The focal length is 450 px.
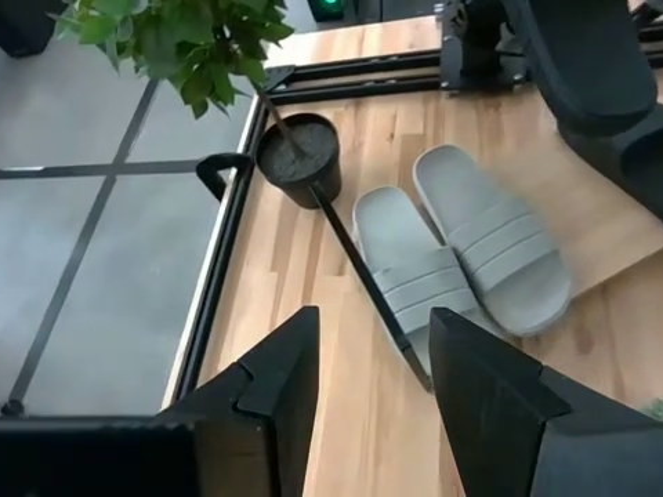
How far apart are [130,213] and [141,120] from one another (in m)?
0.621

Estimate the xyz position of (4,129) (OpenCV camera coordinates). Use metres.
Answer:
(-1.991, -0.729, 2.750)

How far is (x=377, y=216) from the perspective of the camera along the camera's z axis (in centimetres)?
56.8

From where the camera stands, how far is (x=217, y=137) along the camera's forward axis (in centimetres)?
218.6

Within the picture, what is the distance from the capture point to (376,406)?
53.8 centimetres

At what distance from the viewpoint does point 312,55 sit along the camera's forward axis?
845mm

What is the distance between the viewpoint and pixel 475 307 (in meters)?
0.460

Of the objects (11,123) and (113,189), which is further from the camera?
(11,123)

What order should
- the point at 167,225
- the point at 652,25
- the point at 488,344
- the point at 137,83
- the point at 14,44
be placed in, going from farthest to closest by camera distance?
the point at 14,44 → the point at 137,83 → the point at 167,225 → the point at 652,25 → the point at 488,344

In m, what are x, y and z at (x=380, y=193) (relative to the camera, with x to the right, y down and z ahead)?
(0.064, -0.071, 0.584)

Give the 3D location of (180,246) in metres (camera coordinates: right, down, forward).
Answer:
(-0.643, -0.009, 1.919)

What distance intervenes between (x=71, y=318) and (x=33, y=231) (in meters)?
0.631

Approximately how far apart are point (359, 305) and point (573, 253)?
0.875ft

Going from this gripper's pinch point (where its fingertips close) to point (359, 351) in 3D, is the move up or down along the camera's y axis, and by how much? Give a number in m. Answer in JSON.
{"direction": "down", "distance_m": 0.111}

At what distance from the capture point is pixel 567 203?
0.533m

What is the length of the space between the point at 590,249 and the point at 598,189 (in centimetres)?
8.2

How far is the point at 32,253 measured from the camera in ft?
7.071

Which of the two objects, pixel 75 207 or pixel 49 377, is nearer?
pixel 49 377

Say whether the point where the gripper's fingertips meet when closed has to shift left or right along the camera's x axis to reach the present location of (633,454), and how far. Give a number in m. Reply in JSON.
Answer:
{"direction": "right", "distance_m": 0.017}

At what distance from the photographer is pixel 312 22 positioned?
2276 millimetres

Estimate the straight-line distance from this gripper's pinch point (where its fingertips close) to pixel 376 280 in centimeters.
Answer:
38.1

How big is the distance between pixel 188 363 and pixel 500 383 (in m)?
0.598

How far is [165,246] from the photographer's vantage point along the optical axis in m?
1.944

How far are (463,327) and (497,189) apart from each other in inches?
19.03

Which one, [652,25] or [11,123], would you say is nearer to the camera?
[652,25]

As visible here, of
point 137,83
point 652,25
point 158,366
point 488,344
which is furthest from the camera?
point 137,83

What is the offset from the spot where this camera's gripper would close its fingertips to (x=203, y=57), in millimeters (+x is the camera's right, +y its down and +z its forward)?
(-124, -187, 283)
